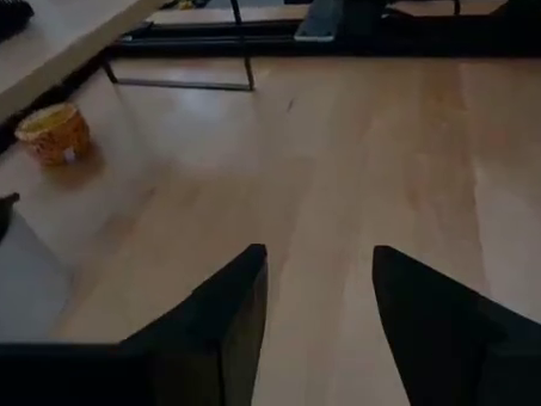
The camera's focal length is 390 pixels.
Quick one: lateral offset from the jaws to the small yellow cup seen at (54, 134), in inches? left by 9.4 inches
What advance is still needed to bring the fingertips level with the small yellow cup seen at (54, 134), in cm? 28.1 centimeters
